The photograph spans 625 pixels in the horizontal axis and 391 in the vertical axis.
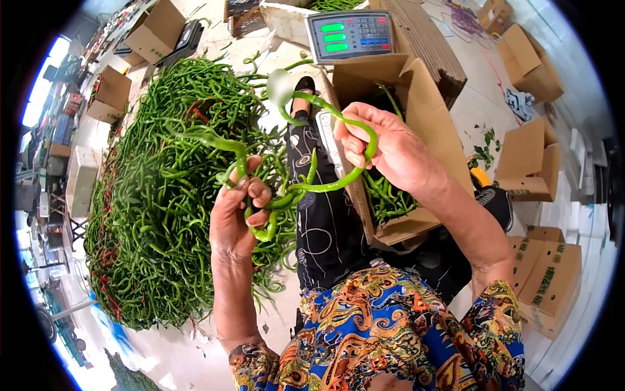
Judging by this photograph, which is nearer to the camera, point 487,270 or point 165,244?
point 487,270

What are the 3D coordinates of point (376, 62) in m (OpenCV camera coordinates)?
(0.128, -0.300, 0.355)

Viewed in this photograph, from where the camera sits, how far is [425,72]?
0.32 m

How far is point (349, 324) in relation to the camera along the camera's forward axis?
0.852 feet

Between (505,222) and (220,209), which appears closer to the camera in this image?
(220,209)

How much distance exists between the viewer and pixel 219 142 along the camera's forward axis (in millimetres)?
196

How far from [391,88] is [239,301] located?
1.977 feet

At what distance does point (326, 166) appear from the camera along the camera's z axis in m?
0.39

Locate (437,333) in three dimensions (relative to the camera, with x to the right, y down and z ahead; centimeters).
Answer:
(16.4, 18.5, 19.0)

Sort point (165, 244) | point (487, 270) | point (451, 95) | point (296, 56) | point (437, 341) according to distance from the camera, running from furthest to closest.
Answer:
point (296, 56), point (165, 244), point (451, 95), point (487, 270), point (437, 341)

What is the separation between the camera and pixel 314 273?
415mm

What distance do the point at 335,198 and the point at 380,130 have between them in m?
0.23

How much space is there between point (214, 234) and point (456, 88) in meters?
0.61

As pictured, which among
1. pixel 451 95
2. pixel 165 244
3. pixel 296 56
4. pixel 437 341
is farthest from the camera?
pixel 296 56

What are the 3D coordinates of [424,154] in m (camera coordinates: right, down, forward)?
(0.108, -0.044, 0.180)

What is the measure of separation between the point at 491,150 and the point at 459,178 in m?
0.70

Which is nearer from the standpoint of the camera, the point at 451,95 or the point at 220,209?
the point at 220,209

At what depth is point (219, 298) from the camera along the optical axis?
0.27 metres

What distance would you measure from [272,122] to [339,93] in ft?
1.18

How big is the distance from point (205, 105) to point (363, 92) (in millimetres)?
599

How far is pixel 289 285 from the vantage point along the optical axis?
714 millimetres

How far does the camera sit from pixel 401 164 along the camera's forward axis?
188 mm

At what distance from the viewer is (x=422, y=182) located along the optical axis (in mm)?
196
